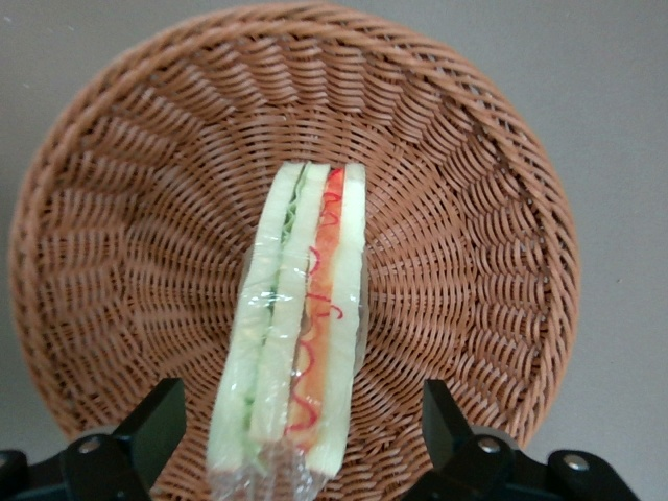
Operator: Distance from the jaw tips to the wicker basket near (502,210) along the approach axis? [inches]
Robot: 2.5 inches
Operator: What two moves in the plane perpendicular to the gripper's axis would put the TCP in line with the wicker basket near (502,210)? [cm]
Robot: right 10.1 centimeters, up 6.7 centimeters
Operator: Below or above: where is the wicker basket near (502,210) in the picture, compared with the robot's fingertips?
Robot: above
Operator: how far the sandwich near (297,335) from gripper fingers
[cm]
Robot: 2.1 centimeters
